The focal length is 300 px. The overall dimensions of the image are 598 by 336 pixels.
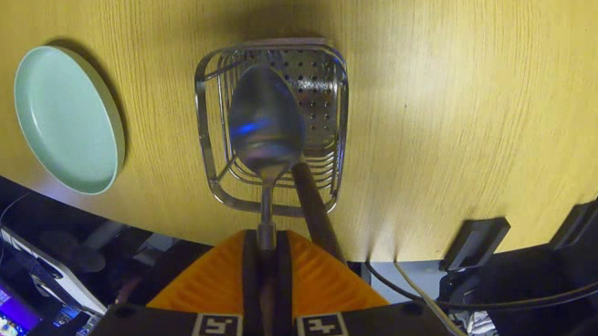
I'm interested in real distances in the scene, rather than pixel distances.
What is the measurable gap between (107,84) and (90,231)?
3.901ft

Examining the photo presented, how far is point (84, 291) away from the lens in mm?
801

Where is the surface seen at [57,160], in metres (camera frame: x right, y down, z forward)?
(-0.344, 0.005, 0.331)

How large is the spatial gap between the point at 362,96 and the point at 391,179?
0.101m

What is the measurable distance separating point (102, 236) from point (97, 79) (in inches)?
46.99

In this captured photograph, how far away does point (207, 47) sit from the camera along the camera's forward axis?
23.2 cm

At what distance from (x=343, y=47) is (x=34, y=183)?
23.13 inches

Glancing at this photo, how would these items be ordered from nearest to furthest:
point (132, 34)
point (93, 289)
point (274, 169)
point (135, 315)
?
1. point (135, 315)
2. point (274, 169)
3. point (132, 34)
4. point (93, 289)

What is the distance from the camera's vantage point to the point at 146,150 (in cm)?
30.7

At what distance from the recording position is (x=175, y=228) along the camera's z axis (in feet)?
1.242

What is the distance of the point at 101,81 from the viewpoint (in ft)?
0.819

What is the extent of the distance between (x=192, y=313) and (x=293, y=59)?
212mm

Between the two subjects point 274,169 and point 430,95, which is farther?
point 430,95

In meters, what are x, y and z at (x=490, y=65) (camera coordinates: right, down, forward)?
(0.173, -0.093, 0.210)

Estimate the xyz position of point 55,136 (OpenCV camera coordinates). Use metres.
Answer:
(-0.334, -0.033, 0.311)

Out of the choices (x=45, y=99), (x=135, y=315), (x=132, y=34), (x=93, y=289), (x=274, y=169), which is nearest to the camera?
(x=135, y=315)

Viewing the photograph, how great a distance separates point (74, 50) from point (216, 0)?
19.2 cm

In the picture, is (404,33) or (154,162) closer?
(404,33)

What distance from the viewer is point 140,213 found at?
37.2 centimetres

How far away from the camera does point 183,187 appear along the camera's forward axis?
1.083ft

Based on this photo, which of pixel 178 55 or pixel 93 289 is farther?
pixel 93 289

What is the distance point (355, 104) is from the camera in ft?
0.814

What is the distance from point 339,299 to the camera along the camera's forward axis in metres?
0.090
